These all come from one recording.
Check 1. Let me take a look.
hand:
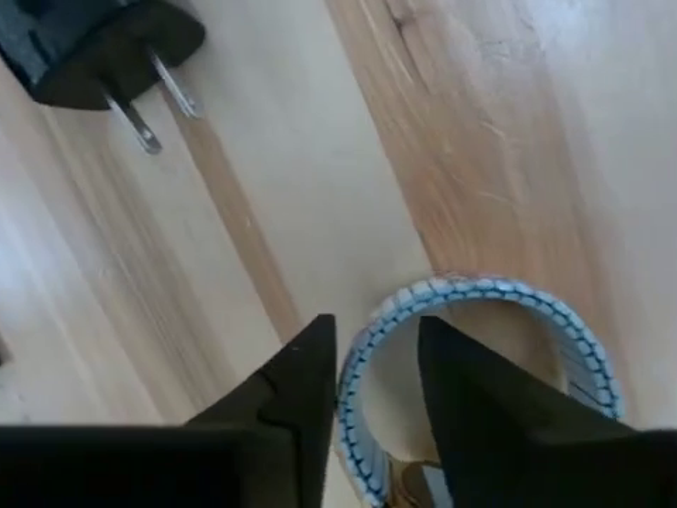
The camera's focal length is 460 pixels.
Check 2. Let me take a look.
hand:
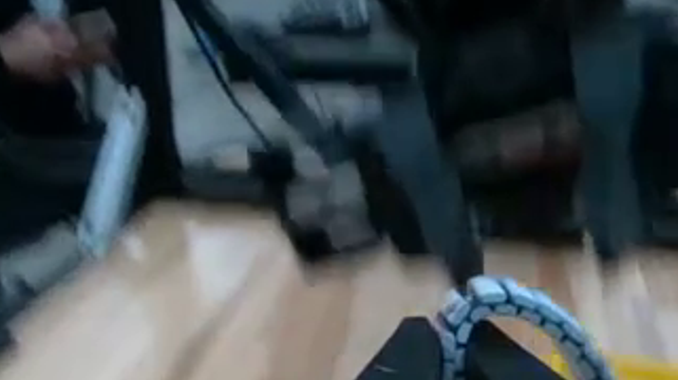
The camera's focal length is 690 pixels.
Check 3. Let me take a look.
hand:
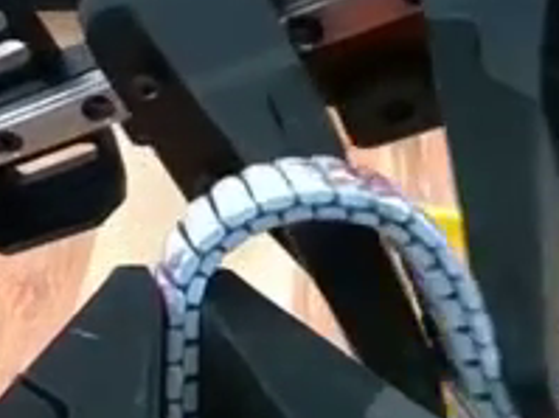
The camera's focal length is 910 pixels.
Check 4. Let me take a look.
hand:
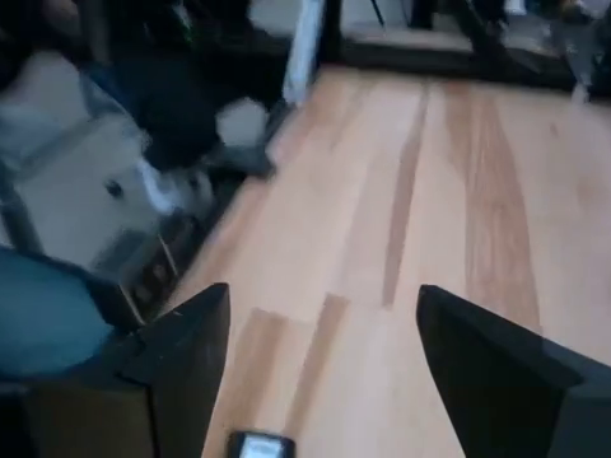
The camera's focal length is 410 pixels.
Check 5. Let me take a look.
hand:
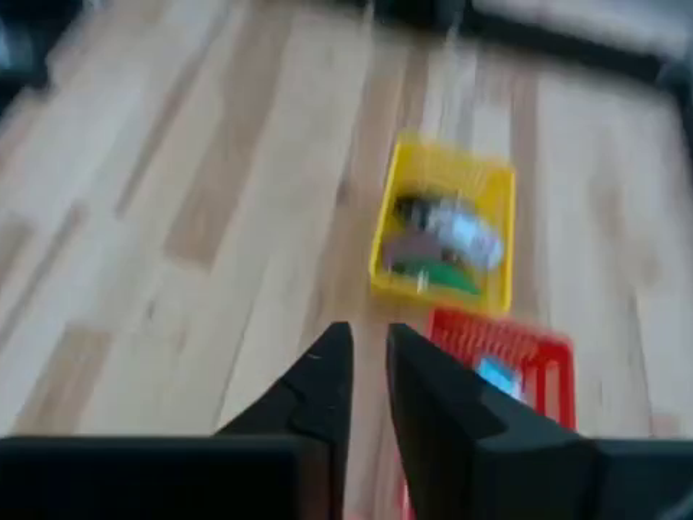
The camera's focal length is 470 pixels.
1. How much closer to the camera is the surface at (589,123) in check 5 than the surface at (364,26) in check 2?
0.536 m
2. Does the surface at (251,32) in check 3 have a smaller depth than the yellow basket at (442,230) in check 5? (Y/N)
Y
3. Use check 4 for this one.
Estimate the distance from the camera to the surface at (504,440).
0.072 m
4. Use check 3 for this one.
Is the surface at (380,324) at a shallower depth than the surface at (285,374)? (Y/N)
N
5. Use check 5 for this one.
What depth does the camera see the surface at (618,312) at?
0.453 m
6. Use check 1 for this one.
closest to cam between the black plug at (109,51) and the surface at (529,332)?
The black plug at (109,51)
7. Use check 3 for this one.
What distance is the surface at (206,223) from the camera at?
0.101 m
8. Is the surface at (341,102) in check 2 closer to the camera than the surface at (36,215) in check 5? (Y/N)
N
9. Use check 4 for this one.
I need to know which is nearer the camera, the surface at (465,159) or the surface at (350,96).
The surface at (465,159)
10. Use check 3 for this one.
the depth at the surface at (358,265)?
0.116 m
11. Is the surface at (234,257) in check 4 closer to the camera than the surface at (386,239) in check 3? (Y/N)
N
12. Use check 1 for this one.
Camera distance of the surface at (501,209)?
0.108 m
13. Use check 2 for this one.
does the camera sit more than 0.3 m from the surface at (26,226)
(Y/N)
Y
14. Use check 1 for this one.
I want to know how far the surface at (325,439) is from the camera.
0.085 m
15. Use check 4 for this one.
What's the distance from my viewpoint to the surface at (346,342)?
0.254 m
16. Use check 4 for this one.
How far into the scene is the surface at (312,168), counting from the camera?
0.391 m
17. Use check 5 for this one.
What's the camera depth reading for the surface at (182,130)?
0.457 m
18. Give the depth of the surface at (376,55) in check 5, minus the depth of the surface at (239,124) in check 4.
0.111 m
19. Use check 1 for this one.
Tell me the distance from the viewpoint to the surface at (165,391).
0.131 m
